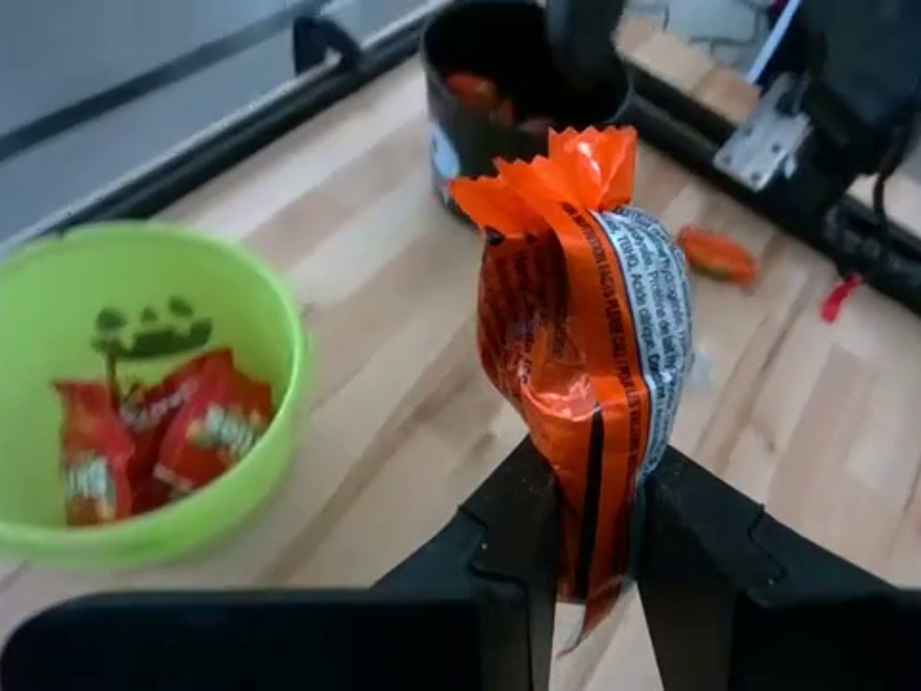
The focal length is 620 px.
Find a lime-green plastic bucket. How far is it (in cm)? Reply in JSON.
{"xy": [188, 296], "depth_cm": 32.3}
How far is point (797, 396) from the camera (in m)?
0.464
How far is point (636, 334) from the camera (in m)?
0.086
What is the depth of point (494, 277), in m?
0.094
